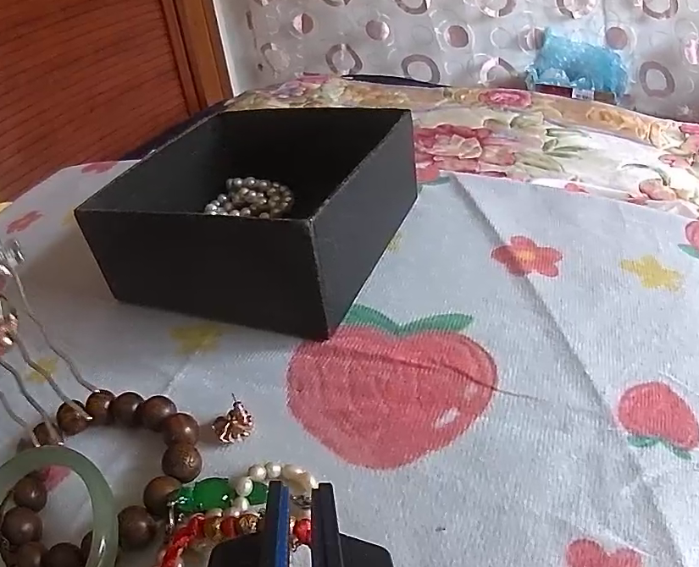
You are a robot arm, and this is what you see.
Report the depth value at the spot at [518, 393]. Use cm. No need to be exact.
I'd say 18 centimetres.
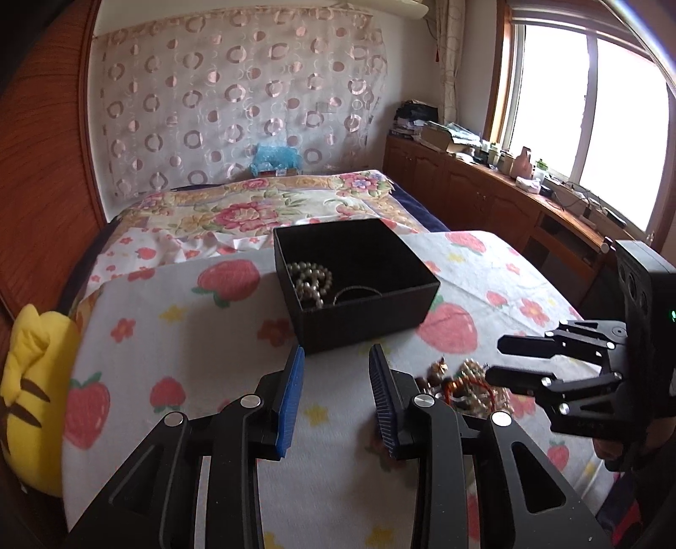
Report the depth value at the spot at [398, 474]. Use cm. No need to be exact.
I'd say 15 centimetres.
